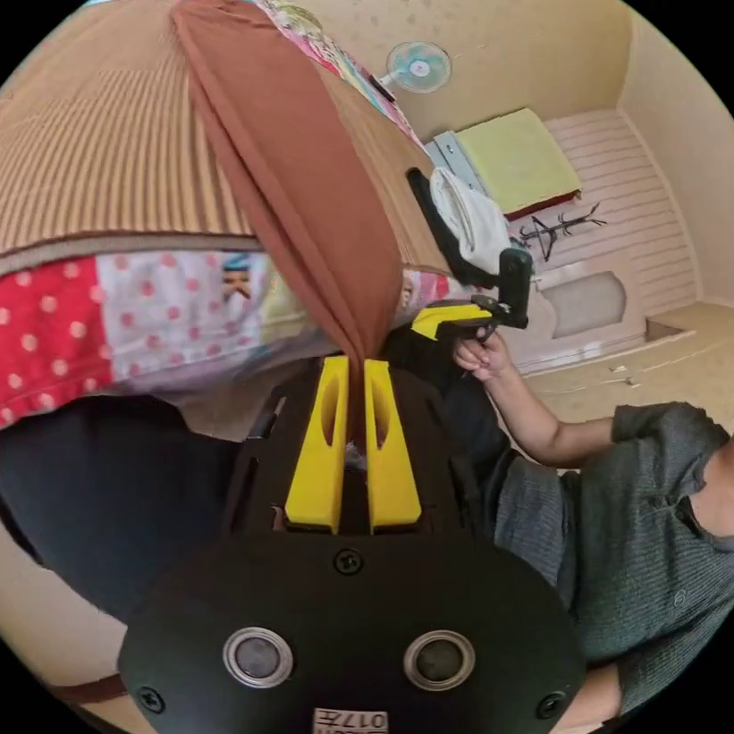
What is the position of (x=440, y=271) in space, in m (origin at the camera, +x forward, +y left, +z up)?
(0.692, -0.216, 0.279)

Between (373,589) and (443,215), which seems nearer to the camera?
(373,589)

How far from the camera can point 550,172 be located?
178.2 cm

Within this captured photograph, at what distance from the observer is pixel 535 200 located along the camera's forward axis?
79.21 inches

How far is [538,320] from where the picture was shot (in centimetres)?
273.5

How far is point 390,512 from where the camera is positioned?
63mm

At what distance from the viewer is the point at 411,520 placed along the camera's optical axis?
62mm

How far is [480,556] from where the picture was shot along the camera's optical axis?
46 millimetres

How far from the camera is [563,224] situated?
6.853 ft

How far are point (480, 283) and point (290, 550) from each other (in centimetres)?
110.3

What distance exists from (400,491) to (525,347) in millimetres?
3523

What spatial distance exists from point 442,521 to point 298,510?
0.130 feet

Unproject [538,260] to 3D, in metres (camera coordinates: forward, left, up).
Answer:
(2.435, -2.047, 1.252)

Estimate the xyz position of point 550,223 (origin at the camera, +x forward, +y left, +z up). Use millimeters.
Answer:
(2195, -2154, 1667)

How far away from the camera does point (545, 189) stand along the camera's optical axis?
189.5cm

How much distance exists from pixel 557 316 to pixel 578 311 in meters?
0.301

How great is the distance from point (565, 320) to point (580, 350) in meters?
0.449

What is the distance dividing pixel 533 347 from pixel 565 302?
71.6 cm

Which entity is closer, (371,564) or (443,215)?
(371,564)

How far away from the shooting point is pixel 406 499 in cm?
6.7

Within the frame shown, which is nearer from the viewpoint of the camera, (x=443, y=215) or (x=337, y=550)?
(x=337, y=550)
